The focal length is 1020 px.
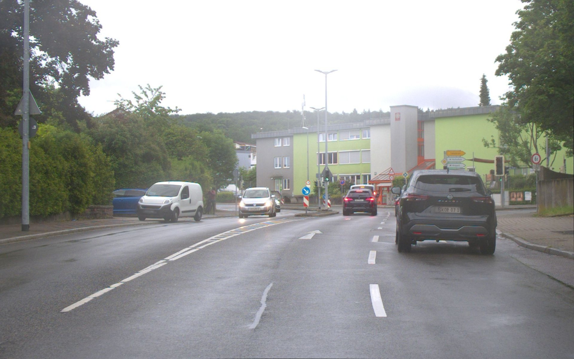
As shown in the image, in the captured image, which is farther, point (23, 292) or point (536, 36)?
point (536, 36)

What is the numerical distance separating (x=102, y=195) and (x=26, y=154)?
9331 mm

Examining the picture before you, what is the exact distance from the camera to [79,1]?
3511 centimetres

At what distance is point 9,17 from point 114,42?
18.1 feet

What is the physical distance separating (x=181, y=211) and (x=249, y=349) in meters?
34.3

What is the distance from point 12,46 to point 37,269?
1940 centimetres

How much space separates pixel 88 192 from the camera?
38.7 m

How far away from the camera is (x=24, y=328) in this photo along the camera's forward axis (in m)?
9.78

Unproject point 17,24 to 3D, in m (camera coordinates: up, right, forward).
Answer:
(4.66, -8.28, 31.75)

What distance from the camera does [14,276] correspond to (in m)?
14.9

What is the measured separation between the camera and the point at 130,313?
34.9 ft

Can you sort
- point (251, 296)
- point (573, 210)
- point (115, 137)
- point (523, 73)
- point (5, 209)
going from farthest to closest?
point (115, 137) > point (523, 73) > point (573, 210) > point (5, 209) > point (251, 296)

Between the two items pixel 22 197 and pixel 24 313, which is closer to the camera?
pixel 24 313

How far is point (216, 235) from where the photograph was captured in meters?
23.9

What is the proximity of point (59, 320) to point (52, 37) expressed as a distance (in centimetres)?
2451

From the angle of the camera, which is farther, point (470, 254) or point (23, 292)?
point (470, 254)

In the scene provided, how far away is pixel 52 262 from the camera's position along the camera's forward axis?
17436 millimetres

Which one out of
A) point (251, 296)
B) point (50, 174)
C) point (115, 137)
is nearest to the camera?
point (251, 296)

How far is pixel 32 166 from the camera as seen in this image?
92.9 feet

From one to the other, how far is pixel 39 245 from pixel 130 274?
841 centimetres

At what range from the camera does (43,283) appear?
13.9 m

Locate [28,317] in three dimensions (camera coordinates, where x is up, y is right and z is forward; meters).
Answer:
(-1.42, -2.60, 10.38)

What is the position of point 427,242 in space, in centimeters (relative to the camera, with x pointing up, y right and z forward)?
(-122, 260, 1877)
